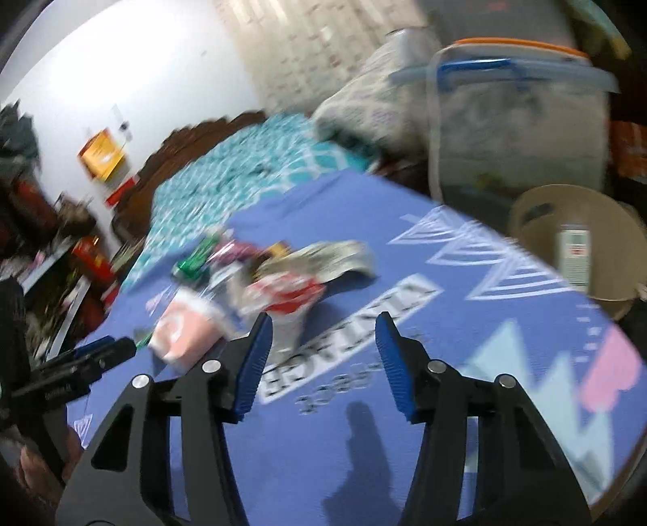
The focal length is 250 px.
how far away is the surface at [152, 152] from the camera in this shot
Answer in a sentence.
It's 168.3 centimeters away.

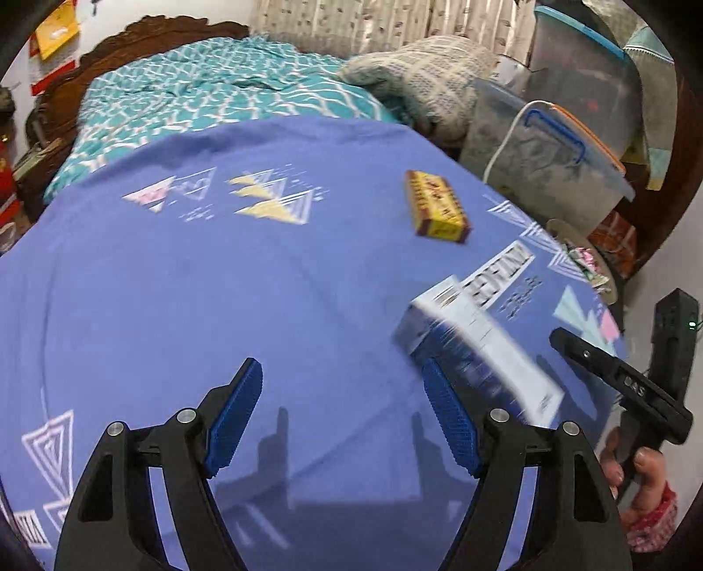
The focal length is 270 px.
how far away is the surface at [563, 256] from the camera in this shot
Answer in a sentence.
It's 30.9 centimeters away.

